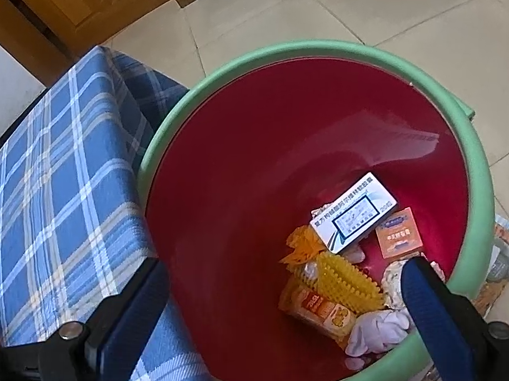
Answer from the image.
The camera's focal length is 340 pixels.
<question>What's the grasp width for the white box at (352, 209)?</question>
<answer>Maybe 2.0 in.</answer>
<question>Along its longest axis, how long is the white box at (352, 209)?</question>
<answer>Roughly 3.5 in at its longest.</answer>
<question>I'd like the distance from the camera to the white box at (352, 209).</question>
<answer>Looks like 14.3 in.</answer>
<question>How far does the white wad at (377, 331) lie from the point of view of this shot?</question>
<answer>12.1 in from the camera.</answer>
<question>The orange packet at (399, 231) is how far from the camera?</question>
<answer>Its depth is about 13.7 in.</answer>
